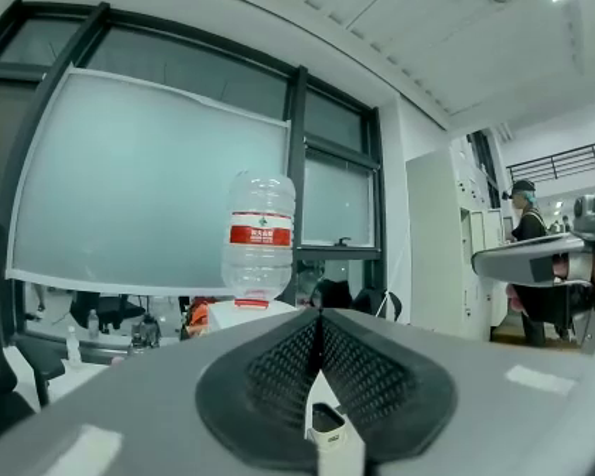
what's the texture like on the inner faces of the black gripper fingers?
they have a bumpy, grid-like texture.

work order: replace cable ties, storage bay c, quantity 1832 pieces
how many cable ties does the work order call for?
the work order calls for 1832 pieces.

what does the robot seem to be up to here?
hovering over an empty grey tabletop, maybe about to grab something

Estimate the distance from the camera to point (373, 158).
182 centimetres.

the depth at point (245, 71)?
133 centimetres.

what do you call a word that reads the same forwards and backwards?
a palindrome

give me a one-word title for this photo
gripper

Looking at this photo, is point (147, 93) or point (467, 130) farther from where the picture was taken?
Point (467, 130).

Is point (441, 247) farther from the camera than the bottle near (260, 238), or is it the other way around?
Point (441, 247).

